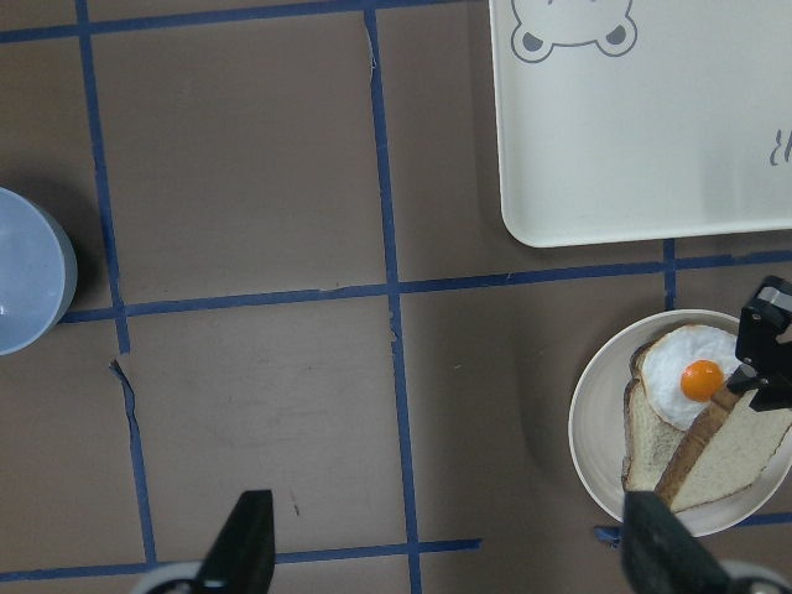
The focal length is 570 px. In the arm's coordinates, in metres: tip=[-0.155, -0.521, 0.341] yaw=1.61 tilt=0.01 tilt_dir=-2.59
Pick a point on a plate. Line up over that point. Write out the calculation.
Plate: pixel (598, 448)
Going straight down, the gripper lands at: (416, 326)
Offset right in the image ≈ 0.162 m
Offset up in the image ≈ -0.108 m
Image right, in the arm's axes = (cos(yaw), sin(yaw)) = (cos(1.61), sin(1.61)) = (-0.039, 0.999)
Image up, in the arm's axes = (-sin(yaw), cos(yaw)) = (-0.999, -0.039)
Move = offset right * image right + offset up * image up = 0.162 * (-0.039, 0.999) + (-0.108) * (-0.999, -0.039) = (0.102, 0.166) m
Target = tip + move = (-0.155, -0.521) + (0.102, 0.166) = (-0.053, -0.355) m
Distance to move = sqrt(0.102^2 + 0.166^2) = 0.195 m
Lined up already (within 0.02 m)? 0.195 >= 0.02, so no
